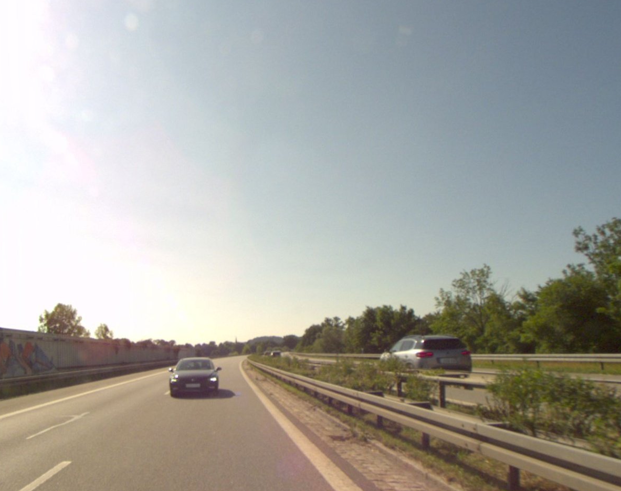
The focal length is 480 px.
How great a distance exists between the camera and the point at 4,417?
37.6 ft

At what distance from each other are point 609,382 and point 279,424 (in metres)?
11.2

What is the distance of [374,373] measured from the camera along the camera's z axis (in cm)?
1153

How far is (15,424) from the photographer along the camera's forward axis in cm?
1019

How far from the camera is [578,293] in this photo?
54.2m

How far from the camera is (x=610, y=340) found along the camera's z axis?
2023 inches

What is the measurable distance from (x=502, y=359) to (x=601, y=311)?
4736 centimetres

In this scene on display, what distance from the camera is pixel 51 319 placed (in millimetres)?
36954

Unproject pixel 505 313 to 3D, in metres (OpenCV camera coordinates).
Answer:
(25.07, 9.85, 70.10)

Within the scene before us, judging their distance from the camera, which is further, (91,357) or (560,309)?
(560,309)

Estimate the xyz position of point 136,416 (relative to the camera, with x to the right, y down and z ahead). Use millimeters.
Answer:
(-4708, 4508, 11638)

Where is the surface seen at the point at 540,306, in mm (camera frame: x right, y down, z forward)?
(26951, 8210, 64801)

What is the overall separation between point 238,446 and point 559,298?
5251 cm

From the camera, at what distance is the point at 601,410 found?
190 inches

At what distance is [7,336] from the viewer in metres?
21.1

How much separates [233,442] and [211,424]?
2235mm

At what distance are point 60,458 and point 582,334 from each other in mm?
55801

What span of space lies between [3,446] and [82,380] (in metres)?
21.9

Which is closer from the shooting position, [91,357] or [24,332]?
[24,332]

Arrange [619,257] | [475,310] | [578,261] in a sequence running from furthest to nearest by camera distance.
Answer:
[475,310] > [578,261] > [619,257]

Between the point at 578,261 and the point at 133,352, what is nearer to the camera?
the point at 133,352

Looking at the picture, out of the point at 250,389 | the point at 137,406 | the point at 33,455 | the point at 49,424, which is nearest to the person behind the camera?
the point at 33,455

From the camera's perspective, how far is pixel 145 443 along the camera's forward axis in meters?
8.06
